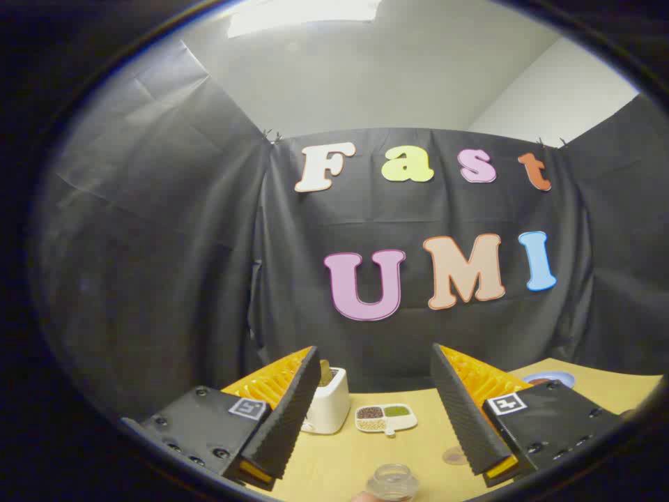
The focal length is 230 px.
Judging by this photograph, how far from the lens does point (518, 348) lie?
2.245ft

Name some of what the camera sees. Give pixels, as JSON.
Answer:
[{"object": "bench", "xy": [346, 460]}, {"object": "clear bottle", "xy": [393, 482]}]

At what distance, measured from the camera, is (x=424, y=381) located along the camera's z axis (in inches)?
28.96

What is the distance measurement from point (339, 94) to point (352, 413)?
250.6 cm

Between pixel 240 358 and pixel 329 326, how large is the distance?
40.4cm

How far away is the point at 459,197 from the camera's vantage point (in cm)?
88.4

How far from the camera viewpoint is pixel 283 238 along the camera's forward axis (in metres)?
0.944

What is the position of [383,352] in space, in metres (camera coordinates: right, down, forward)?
(0.176, 0.454, 0.794)

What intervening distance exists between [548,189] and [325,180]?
1.244 m

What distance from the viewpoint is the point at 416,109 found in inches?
68.97

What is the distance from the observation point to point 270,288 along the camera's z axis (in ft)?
2.947

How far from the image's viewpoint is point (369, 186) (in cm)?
95.4

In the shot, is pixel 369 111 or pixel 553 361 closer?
pixel 553 361

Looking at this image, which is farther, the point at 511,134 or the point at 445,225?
the point at 511,134

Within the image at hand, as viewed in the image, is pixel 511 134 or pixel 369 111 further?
pixel 369 111

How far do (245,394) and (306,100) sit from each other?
7.757 ft

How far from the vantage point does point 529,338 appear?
2.242 ft

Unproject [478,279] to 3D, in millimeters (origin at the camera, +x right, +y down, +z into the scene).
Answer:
(581, 131, 792)
